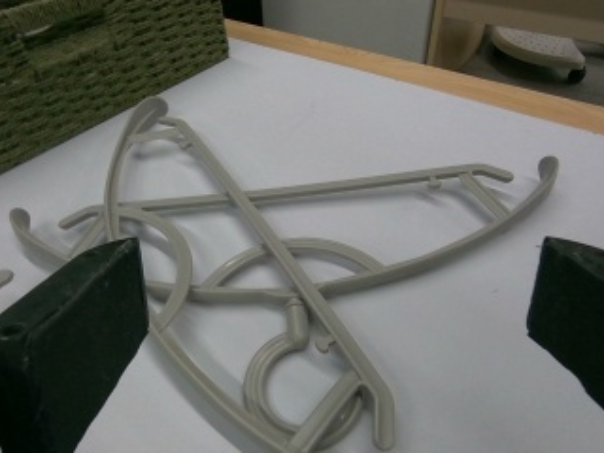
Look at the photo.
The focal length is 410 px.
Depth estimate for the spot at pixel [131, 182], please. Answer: That's 35.8 centimeters.
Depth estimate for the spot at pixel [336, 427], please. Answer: That's 20.2 centimeters.
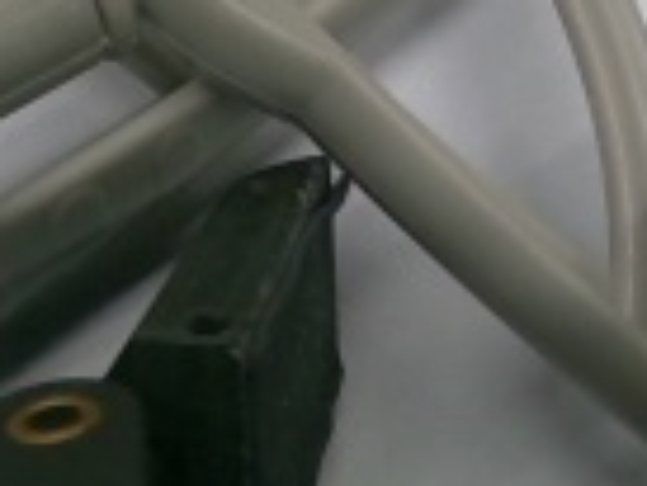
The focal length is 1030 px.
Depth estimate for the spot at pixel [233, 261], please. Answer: That's 7.8 centimeters.
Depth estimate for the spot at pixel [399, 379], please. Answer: That's 10.9 centimeters.
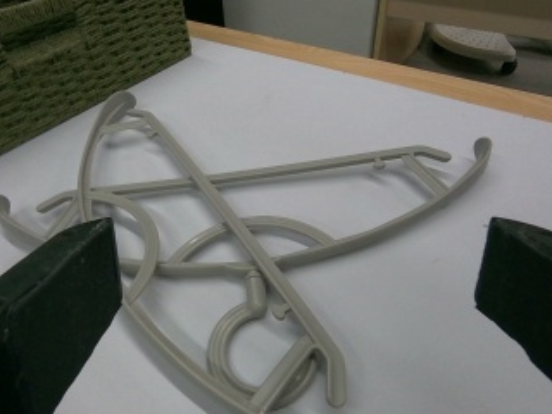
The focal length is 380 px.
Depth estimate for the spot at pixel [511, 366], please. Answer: That's 20.9 centimeters.
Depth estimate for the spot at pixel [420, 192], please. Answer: That's 30.9 centimeters.
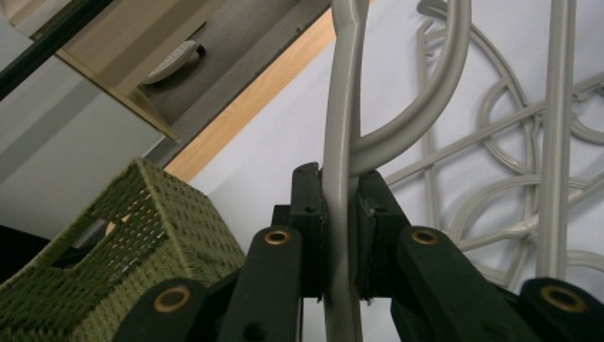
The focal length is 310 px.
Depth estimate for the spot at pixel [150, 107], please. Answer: That's 158.3 centimeters.
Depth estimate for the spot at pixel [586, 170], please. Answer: That's 26.7 centimeters.
